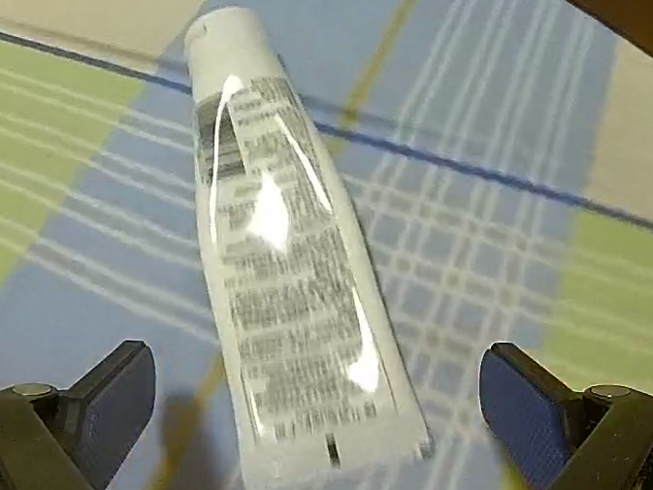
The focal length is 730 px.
Can the hand, opened 4 in, get around the white tube? True or false?

True.

